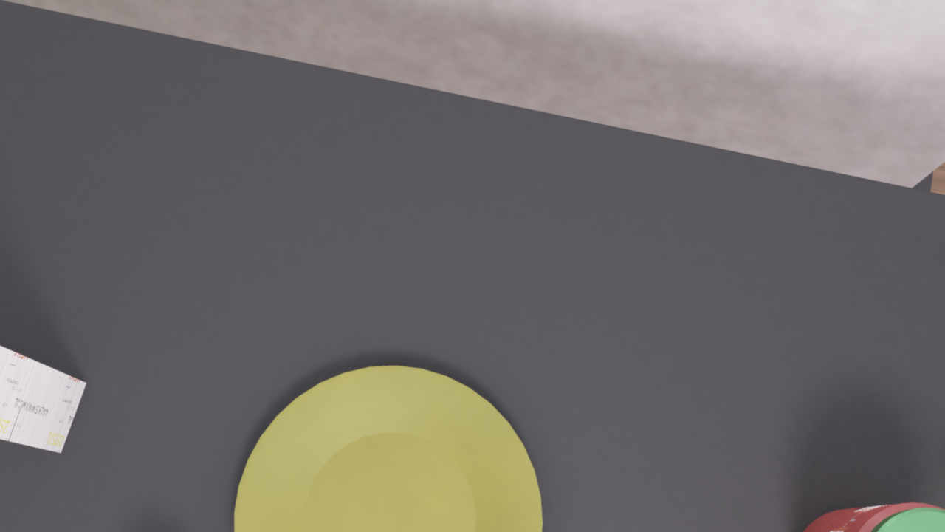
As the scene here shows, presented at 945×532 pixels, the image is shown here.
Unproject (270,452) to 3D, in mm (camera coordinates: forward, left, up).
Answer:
(754, 134, -124)

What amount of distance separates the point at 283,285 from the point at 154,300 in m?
0.090

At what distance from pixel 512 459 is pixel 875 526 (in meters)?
0.232

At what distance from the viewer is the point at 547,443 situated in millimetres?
773

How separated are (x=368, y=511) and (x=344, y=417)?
0.065 m

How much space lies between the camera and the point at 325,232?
0.808m

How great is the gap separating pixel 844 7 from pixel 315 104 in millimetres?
499

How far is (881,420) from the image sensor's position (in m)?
0.778

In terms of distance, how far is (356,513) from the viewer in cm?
75.7

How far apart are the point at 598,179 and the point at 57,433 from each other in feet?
1.350

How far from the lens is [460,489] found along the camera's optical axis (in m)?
0.761

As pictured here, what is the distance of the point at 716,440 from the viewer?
2.540 ft

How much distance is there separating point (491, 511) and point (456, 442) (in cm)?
5.1

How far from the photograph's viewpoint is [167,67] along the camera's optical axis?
0.837 metres

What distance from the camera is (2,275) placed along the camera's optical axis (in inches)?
31.44

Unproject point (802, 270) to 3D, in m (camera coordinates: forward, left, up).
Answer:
(0.803, -0.234, -0.003)

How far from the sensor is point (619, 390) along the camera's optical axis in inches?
30.79

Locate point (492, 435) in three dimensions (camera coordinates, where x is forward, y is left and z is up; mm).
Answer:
(758, -14, -113)
